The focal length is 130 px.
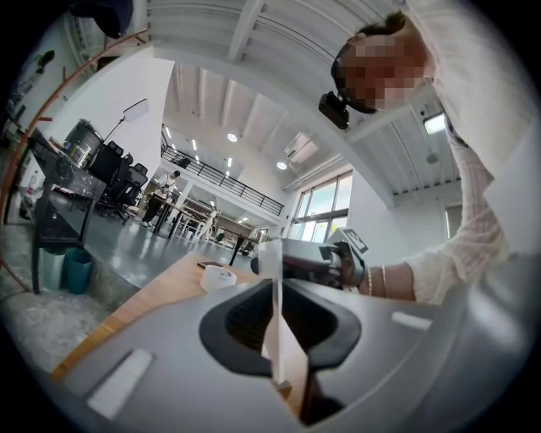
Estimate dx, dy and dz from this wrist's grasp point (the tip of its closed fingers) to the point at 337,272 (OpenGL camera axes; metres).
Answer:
(0.083, -0.026, -0.050)

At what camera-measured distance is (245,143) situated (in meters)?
6.160

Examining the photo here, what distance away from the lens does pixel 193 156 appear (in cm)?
552.0

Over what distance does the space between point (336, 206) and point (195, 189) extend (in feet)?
21.539

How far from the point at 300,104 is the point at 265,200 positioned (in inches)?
229.65

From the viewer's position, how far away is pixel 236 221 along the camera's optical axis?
6.909 metres

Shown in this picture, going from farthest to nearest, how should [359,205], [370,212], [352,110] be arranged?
[359,205], [370,212], [352,110]

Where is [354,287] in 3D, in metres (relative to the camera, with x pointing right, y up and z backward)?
(0.118, -0.103, -0.154)

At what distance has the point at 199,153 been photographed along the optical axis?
224.44 inches

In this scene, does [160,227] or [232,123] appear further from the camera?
[232,123]

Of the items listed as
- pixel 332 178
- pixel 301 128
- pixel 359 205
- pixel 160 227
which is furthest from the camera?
pixel 332 178

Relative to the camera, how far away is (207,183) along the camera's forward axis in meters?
5.583

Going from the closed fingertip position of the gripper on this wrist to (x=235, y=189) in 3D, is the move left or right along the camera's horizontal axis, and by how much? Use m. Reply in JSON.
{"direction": "left", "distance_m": 1.993}

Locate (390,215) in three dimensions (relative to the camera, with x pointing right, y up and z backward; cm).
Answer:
(270.3, 3.3, -234.4)

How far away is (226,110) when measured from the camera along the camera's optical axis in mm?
4602

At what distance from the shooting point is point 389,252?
2091mm

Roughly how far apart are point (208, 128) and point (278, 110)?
372.6 cm

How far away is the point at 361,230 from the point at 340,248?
11.541 feet

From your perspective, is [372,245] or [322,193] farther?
[322,193]

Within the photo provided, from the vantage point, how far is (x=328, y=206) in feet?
15.987

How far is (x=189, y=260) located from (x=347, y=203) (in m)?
4.689

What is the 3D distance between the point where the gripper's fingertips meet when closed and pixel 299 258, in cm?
2.9

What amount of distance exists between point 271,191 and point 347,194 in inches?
160.56

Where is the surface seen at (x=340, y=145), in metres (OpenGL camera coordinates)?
(0.985, 1.056, -1.608)

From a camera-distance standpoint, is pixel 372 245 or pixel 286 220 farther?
pixel 286 220

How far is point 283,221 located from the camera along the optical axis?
21.948ft

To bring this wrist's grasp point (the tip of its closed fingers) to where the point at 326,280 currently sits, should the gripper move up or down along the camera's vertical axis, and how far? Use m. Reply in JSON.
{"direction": "down", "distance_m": 0.038}
